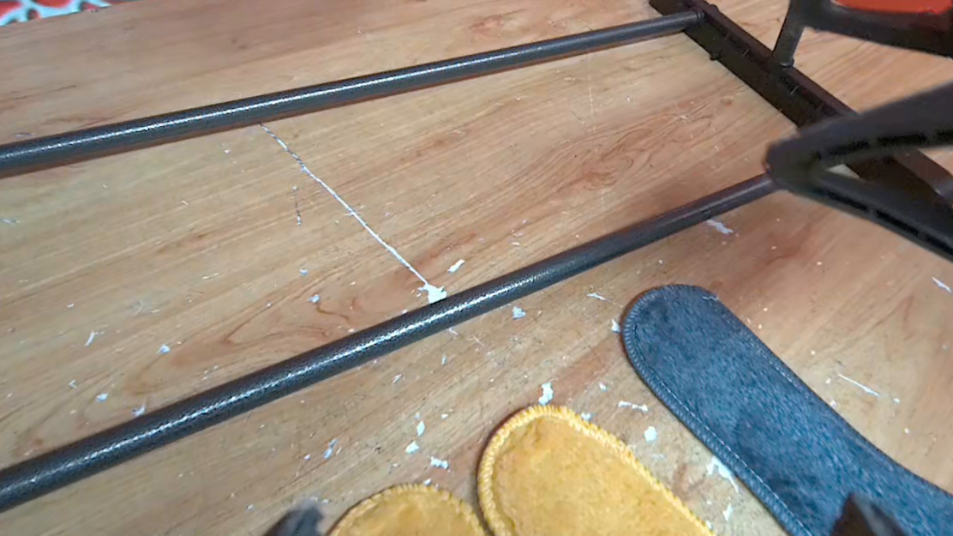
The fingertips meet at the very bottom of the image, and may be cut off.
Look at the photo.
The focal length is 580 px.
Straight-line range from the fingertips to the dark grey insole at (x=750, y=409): one hundred ninety-seven millimetres.
